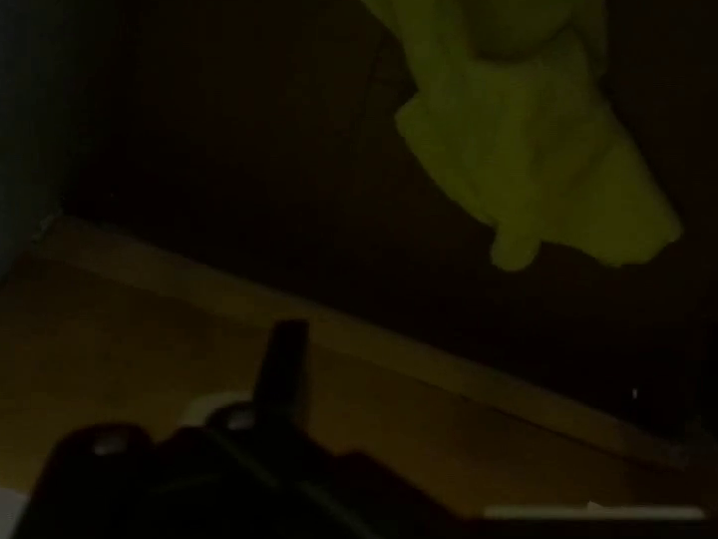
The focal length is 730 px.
<question>Estimate the distance between the camera and the towel @ [526, 121]. Give it in centimeters. Leave out the unit.</question>
<answer>44.5</answer>
<question>Depth reading at the point at [672, 138] in centimeters? Leave out the unit.</question>
<answer>47.0</answer>
<question>Now find how far the point at [127, 255] is from the towel @ [526, 121]. Give it in centimeters. Leave out the unit.</question>
<answer>27.6</answer>
<question>Who's farther from the camera here, the point at [322, 82] or the point at [116, 392]?</question>
<answer>point at [322, 82]</answer>
<question>What's the depth of the point at [51, 331] in this frame in centimeters? Leave out the unit.</question>
<answer>45.0</answer>
<question>The point at [680, 219] is how far from the point at [116, 392] in centimeters? Leave out the unit.</question>
<answer>38.4</answer>
<question>How far away does the point at [127, 255] sit from the point where this was shot in centimeters? Leave out the unit.</question>
<answer>49.5</answer>
